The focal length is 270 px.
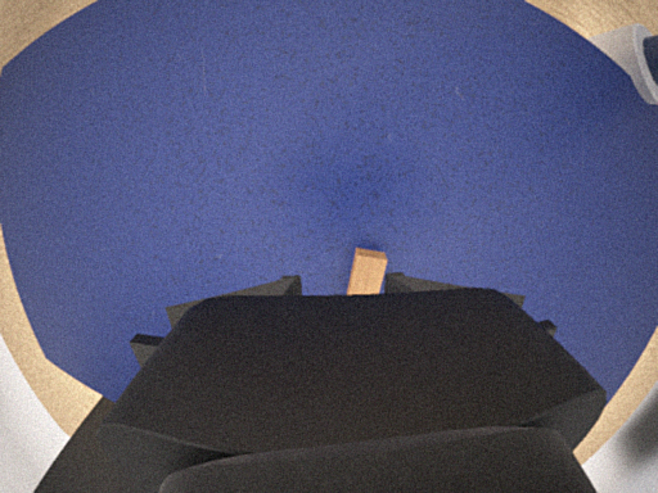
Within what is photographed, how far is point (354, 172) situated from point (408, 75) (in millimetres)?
73

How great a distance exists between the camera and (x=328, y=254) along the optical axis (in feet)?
0.59

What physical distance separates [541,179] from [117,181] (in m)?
0.33

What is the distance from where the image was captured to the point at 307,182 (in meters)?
0.17

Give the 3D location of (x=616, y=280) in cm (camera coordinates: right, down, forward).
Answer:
(31.6, 3.7, 17.5)

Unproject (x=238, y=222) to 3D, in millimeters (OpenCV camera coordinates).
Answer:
(-62, -16, 177)

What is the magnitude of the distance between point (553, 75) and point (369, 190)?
0.582 feet

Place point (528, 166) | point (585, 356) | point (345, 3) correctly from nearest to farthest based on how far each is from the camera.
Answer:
point (345, 3), point (528, 166), point (585, 356)

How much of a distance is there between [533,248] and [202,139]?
0.846 feet

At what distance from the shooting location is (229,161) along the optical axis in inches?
6.43

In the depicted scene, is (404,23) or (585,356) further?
(585,356)

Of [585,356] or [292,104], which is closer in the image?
[292,104]

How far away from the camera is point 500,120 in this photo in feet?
0.47

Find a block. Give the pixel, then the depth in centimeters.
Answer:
[366, 272], 16.9 centimeters

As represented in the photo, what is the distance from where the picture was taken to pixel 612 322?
7.59 inches

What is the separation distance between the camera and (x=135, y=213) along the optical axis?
0.586ft

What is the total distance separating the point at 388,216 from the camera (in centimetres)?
17.0

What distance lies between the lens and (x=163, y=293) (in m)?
0.20
